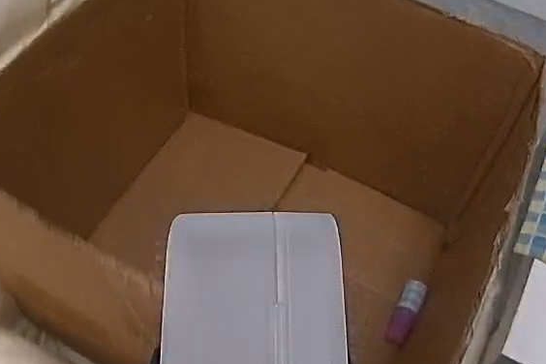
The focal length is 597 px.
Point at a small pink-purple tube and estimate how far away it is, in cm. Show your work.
Position in the image: (406, 312)
Endpoints: (392, 343), (420, 281)
Size in pixels = √((420 − 392)² + (343 − 281)²) = 68 px
Actual size ≈ 5.6 cm
Distance from the camera = focal length × actual size / size in pixels = 597 × 5.6 / 68 = 49.2 cm
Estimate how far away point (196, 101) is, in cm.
58.4
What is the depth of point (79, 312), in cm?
35.2
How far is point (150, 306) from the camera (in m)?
0.270
